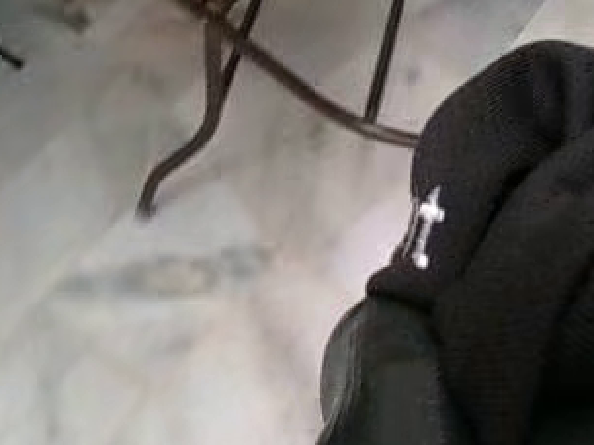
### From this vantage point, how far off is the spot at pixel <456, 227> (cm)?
8.8cm

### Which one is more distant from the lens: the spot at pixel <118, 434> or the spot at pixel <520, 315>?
the spot at pixel <118, 434>

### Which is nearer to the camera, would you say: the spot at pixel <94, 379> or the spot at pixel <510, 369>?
the spot at pixel <510, 369>

